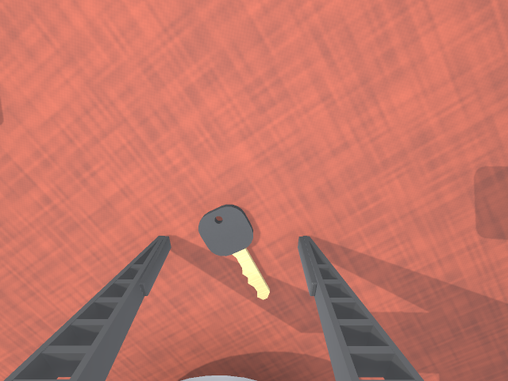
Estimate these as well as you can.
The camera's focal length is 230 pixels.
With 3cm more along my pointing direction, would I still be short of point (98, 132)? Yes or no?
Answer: No
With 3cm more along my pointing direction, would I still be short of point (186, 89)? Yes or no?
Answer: No
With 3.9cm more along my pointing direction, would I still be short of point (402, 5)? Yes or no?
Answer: No
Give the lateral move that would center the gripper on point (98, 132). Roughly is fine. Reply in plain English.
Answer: My estimate is 6cm to the left.
